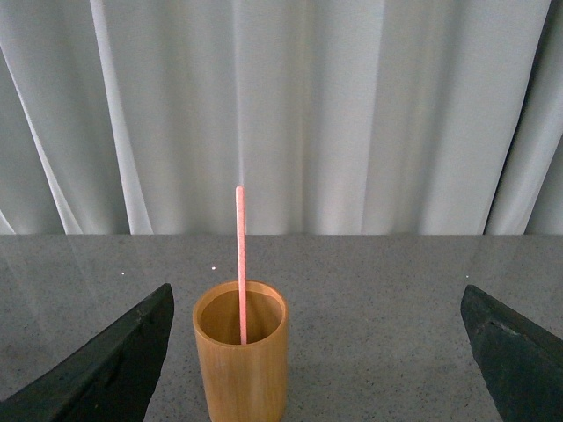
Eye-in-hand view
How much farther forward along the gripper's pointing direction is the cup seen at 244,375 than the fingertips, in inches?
4.0 inches.
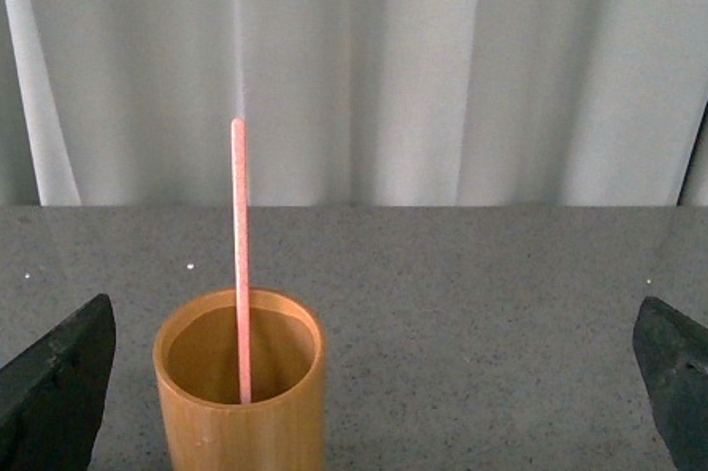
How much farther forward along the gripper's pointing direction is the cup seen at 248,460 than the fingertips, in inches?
4.0 inches.
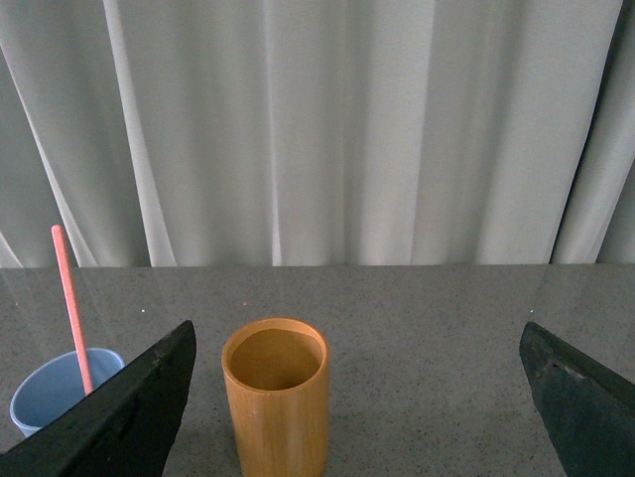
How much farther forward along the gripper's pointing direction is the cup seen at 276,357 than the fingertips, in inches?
6.8 inches.
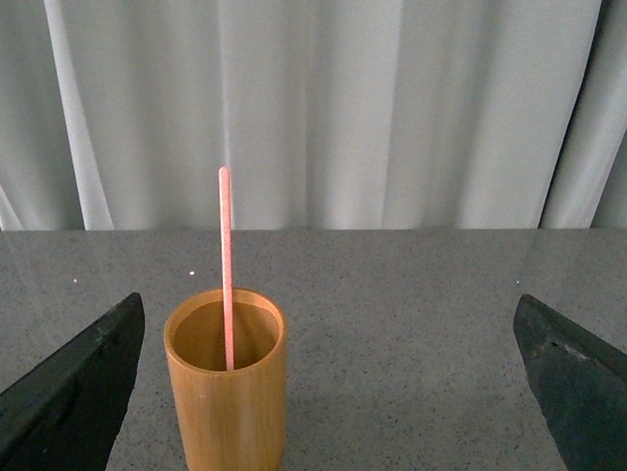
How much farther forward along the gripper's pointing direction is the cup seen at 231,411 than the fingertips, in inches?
4.0 inches.
